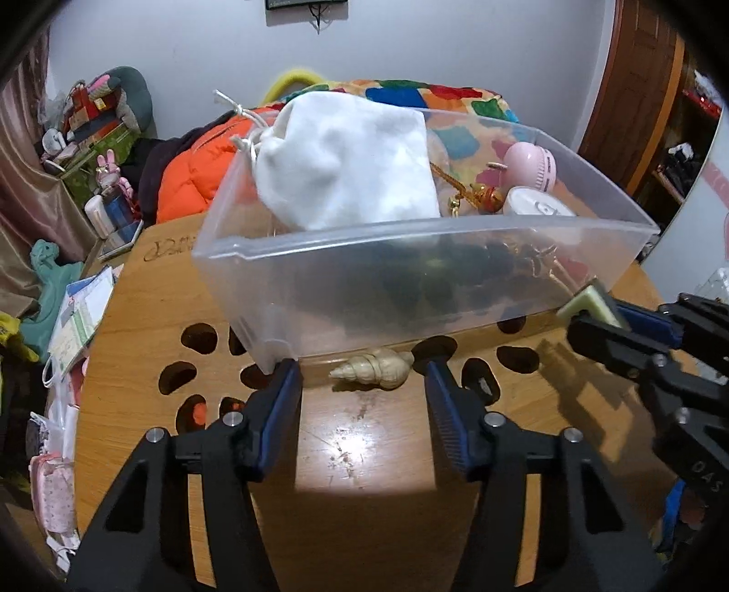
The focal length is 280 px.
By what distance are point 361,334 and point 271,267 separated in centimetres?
5.7

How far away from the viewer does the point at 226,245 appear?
6.8 centimetres

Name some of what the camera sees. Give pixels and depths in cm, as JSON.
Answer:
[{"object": "white drawstring pouch", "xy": [346, 160], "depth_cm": 10.4}, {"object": "cream spiral seashell", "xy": [376, 375], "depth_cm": 11.5}]

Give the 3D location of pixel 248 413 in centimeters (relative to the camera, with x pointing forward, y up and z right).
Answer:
(7.8, -3.8, -3.7)

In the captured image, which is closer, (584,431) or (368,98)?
(584,431)

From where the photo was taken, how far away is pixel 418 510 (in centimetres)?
8.7

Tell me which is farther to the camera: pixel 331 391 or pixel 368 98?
pixel 368 98

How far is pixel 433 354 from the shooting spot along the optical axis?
5.38 inches

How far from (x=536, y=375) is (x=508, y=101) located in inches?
79.56

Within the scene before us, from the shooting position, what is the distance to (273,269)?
0.241ft

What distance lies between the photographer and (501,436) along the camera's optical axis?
0.214 feet

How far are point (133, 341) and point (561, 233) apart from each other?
9.14 inches

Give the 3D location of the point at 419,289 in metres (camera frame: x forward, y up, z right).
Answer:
(0.099, 0.002, 0.020)

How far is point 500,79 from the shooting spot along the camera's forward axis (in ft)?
4.024

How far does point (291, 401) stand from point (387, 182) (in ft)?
0.304

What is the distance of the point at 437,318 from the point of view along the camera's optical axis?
121mm

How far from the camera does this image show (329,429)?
110 mm

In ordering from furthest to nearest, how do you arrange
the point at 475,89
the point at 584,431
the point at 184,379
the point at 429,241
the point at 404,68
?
the point at 404,68 → the point at 475,89 → the point at 184,379 → the point at 584,431 → the point at 429,241
